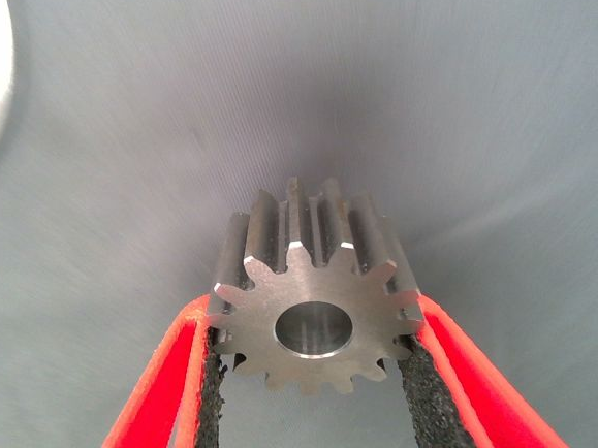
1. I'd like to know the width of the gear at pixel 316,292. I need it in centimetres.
3.7 centimeters
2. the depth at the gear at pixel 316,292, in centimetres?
7.2 centimeters
